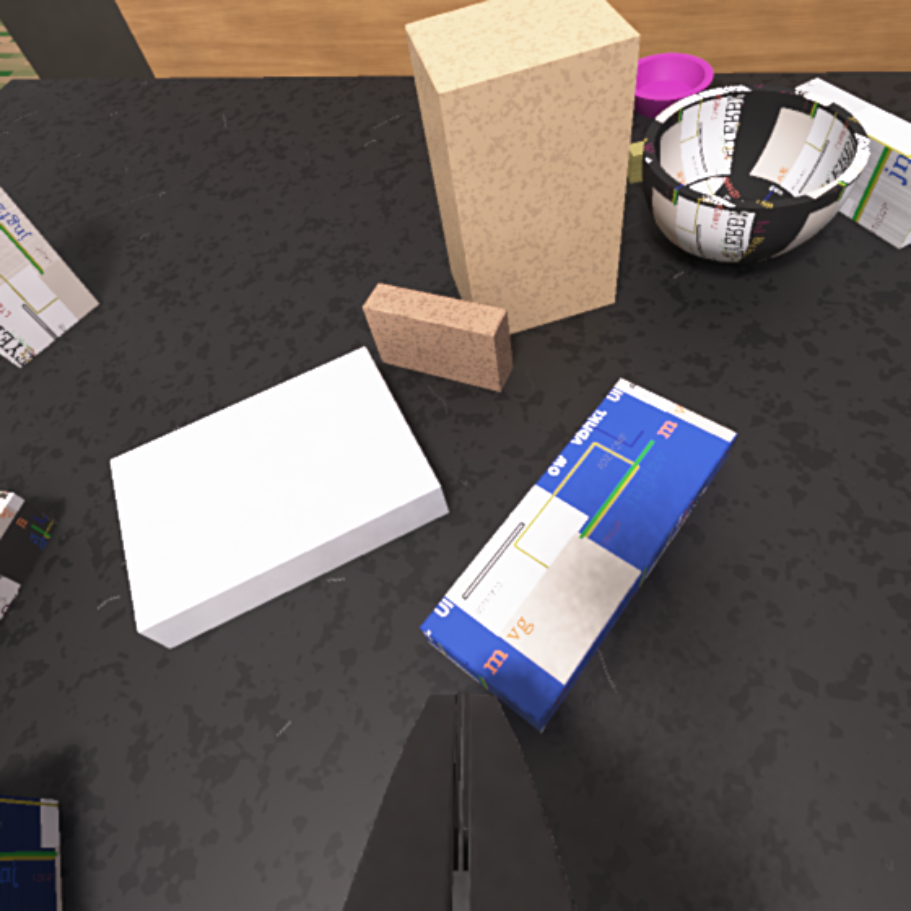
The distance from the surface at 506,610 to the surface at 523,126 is 164 mm.
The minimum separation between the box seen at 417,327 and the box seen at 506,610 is 46 mm.
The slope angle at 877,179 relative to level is 90 deg.
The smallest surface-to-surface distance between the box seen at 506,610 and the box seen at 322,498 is 27 mm.
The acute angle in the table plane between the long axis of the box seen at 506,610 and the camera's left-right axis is 51 deg.
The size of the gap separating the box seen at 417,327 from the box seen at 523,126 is 9 mm.
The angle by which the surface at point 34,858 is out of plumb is 0 deg.
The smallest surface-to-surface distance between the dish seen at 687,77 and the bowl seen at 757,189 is 62 mm.
